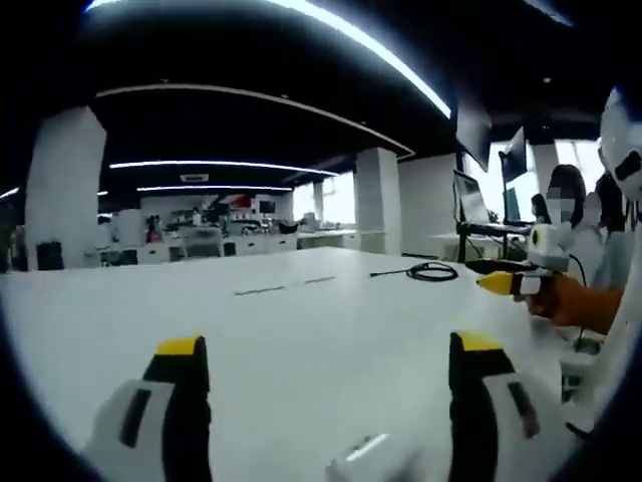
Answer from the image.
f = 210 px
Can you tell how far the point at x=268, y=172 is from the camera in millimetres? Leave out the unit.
5776
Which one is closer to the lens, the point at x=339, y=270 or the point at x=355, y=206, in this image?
point at x=339, y=270
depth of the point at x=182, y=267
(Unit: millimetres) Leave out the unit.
744
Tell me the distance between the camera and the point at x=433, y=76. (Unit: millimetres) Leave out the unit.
1819
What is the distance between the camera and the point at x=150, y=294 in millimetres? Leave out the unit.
388
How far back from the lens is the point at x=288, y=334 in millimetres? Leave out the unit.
283
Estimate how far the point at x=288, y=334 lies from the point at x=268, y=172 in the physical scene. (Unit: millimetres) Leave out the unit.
6105
